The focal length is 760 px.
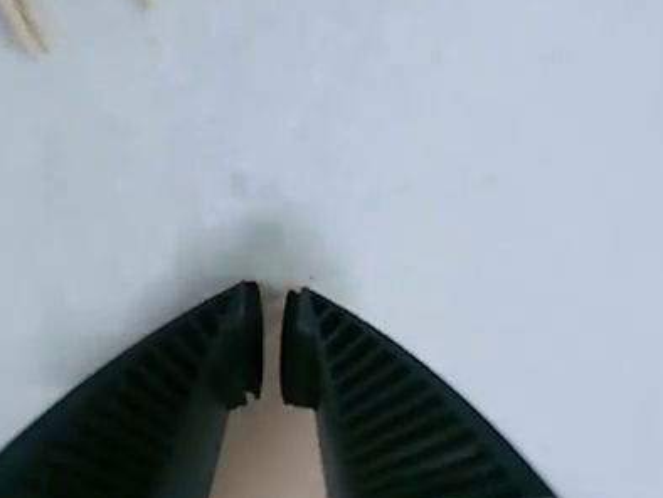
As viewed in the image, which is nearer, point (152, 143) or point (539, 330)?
point (152, 143)

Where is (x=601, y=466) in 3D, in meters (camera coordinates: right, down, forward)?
(0.120, 0.096, 0.351)

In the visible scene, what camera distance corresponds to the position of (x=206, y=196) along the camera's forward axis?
0.245 meters

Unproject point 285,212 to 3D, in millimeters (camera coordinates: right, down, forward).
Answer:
(-16, -12, 258)

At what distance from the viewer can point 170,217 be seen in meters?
0.243

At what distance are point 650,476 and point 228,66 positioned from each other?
0.274m

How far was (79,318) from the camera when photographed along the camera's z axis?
0.242 m

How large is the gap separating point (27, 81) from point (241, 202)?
0.076 meters

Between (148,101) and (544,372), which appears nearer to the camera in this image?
(148,101)

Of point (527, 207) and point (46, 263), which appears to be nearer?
point (46, 263)

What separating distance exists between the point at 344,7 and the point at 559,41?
0.087 metres

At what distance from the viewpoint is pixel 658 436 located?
0.359m

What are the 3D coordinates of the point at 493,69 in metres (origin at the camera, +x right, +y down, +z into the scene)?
(0.058, -0.065, 0.273)

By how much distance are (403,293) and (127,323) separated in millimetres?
101

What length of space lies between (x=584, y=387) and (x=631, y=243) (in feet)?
0.213

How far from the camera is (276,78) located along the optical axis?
243mm

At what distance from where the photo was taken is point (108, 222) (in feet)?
0.775

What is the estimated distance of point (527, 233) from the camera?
29.9cm

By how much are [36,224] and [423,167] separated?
0.436 ft

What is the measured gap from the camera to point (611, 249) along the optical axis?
12.44 inches

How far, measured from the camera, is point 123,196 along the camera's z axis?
0.235 metres
